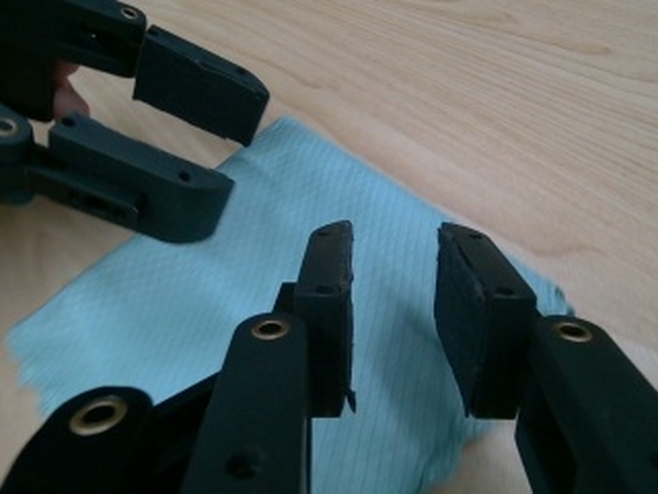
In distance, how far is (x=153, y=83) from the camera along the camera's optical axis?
0.483ft

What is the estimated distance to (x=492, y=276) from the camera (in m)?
0.073

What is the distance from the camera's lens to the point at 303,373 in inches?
2.43

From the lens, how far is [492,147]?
0.543ft

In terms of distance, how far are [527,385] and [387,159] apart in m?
0.117

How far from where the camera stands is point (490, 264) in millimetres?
77

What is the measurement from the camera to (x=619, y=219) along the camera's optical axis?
138mm

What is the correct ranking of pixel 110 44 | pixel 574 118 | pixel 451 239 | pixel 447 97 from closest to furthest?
pixel 451 239 → pixel 110 44 → pixel 574 118 → pixel 447 97

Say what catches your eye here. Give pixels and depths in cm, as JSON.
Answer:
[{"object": "cloth", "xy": [233, 309], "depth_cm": 14.5}]

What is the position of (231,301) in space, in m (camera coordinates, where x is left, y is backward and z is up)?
(0.031, -0.147, -0.018)

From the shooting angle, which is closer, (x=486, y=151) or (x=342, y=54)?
(x=486, y=151)

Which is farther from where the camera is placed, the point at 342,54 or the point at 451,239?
the point at 342,54

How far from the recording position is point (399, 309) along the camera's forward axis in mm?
131

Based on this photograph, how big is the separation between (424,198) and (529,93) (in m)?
0.071

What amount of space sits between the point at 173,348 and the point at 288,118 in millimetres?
105

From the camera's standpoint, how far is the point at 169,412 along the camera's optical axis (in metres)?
0.065

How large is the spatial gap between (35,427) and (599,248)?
0.581 ft

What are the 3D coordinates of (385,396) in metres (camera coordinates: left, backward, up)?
(-0.015, -0.119, -0.040)
